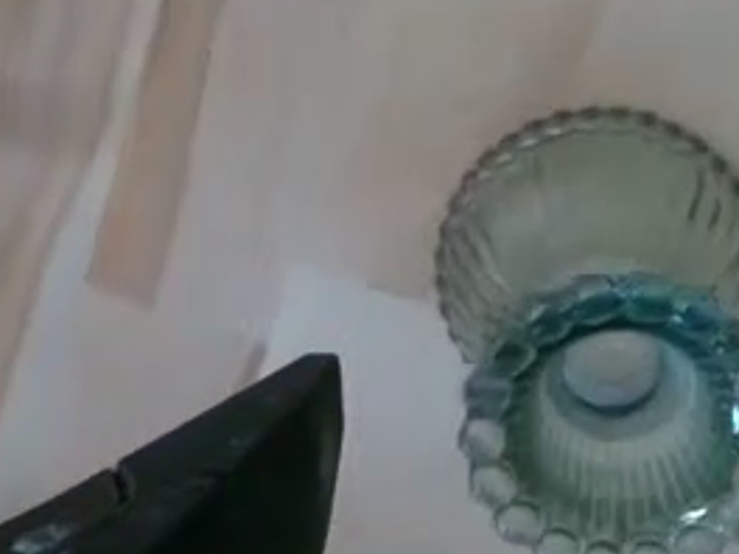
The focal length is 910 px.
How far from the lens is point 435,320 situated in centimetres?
19.9

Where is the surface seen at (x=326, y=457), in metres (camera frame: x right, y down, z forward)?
(-0.004, 0.020, 0.103)

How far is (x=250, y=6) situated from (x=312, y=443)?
0.122 metres

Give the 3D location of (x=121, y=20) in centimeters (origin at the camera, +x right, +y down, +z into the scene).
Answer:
(-5.1, -5.4, 19.8)

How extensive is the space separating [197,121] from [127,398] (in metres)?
0.067

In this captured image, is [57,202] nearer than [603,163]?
No

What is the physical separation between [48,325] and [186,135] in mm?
57

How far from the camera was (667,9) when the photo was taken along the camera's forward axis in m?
0.172

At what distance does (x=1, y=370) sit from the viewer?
226 mm

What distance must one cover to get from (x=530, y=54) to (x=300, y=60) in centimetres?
4.8

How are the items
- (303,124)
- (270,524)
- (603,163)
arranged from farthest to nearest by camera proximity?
1. (303,124)
2. (603,163)
3. (270,524)

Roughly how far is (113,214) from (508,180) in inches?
3.50

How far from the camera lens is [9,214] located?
21.5cm

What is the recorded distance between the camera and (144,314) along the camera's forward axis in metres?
0.214

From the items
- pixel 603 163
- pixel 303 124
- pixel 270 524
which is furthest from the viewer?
pixel 303 124

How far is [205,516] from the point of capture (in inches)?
2.85

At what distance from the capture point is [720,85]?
0.174m

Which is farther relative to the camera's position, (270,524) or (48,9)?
(48,9)

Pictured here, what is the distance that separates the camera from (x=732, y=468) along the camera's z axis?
4.21 inches

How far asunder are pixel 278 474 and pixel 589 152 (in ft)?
0.363

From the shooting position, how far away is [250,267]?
0.674 feet

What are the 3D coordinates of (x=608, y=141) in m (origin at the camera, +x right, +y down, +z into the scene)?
(0.048, -0.027, 0.177)

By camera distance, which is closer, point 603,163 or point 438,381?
point 603,163
